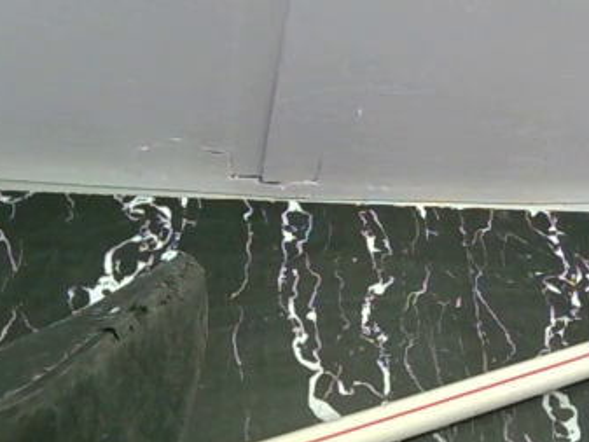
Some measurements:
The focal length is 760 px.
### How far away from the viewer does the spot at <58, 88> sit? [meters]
Close to 0.524 m.

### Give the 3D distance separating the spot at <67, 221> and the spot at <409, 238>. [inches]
Somewhere around 10.1 in.

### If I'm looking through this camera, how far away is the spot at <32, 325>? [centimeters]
53.0 cm or so.

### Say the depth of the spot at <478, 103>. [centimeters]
Roughly 54.5 cm.

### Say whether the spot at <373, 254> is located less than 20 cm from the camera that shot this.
No

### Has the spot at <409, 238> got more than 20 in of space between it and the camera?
Yes

